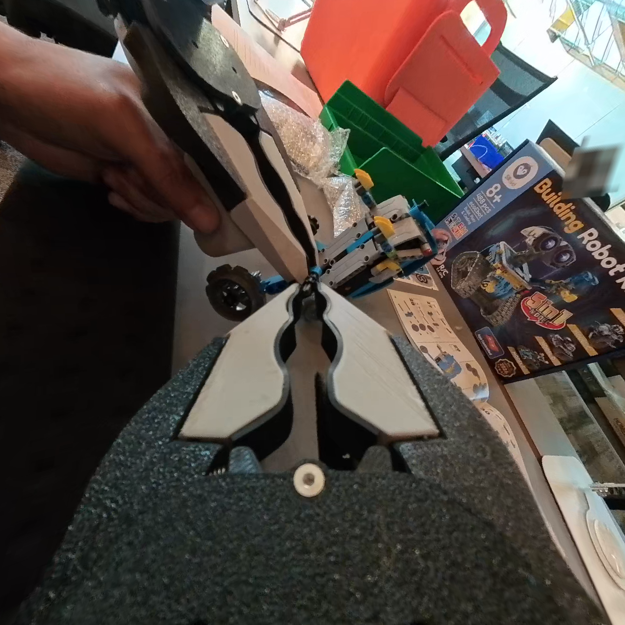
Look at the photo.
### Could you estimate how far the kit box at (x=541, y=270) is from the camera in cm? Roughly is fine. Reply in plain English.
The range from the camera to the kit box at (x=541, y=270) is 40 cm.

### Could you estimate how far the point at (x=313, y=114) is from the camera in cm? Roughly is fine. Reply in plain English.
The range from the camera to the point at (x=313, y=114) is 55 cm.

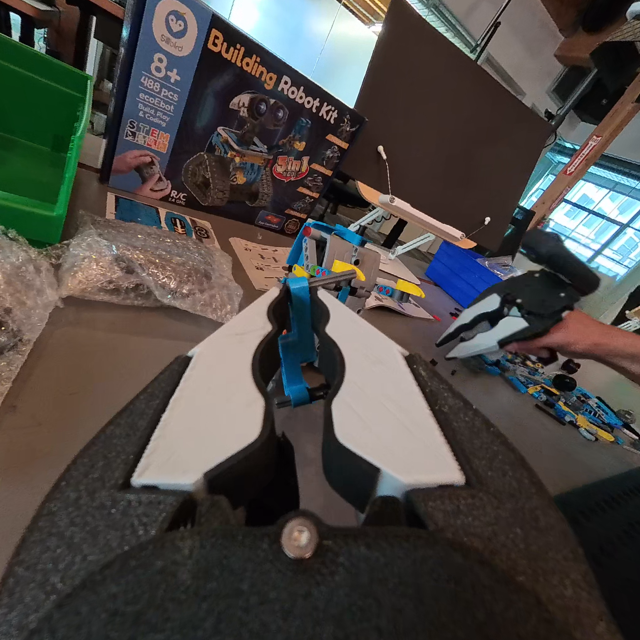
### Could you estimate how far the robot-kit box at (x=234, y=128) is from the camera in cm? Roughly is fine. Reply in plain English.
The range from the camera to the robot-kit box at (x=234, y=128) is 44 cm.

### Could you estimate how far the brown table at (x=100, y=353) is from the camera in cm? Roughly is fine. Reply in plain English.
The range from the camera to the brown table at (x=100, y=353) is 21 cm.

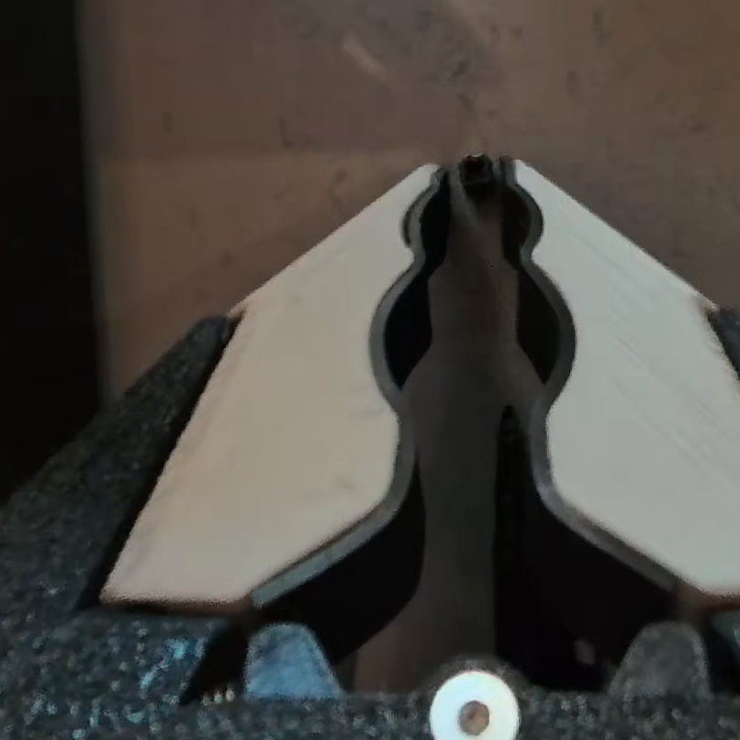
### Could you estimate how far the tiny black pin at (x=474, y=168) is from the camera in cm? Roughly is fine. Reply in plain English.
The range from the camera to the tiny black pin at (x=474, y=168) is 15 cm.

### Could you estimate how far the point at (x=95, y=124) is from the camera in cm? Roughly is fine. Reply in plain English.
The range from the camera to the point at (x=95, y=124) is 17 cm.

